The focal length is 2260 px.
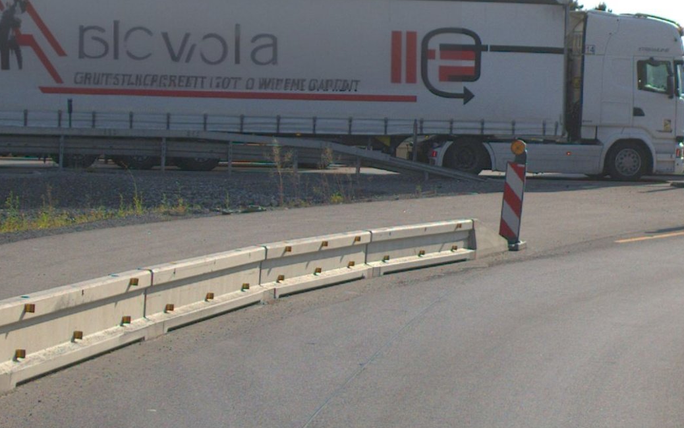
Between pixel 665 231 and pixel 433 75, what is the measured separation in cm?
1382

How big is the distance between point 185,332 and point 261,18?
3109cm

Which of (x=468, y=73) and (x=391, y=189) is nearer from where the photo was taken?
(x=391, y=189)

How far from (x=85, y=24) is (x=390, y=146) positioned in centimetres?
710

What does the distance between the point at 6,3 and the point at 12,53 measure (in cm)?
104

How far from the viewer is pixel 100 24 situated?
47538mm

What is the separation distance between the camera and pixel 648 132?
4996 cm

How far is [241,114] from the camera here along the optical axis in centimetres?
4819

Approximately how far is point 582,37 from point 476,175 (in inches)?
205

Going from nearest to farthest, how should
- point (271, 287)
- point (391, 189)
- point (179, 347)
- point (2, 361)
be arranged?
point (2, 361)
point (179, 347)
point (271, 287)
point (391, 189)

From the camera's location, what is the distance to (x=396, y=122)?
4886 cm

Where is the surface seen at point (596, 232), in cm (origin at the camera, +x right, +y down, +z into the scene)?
(396, 28, 3498)

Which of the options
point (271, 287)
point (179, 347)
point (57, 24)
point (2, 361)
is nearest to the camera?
point (2, 361)

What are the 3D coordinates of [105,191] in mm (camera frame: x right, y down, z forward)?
(-4369, -411, 41705)

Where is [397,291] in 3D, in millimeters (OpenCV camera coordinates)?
(573, 785, 23192)

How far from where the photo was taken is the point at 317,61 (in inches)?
1905

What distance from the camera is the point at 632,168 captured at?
50006 mm

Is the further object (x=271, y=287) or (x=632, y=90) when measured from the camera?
(x=632, y=90)

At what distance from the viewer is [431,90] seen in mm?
48922

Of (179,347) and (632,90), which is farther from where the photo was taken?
(632,90)

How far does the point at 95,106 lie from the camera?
1866 inches

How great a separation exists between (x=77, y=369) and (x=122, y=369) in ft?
1.52

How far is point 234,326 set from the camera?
18430 mm
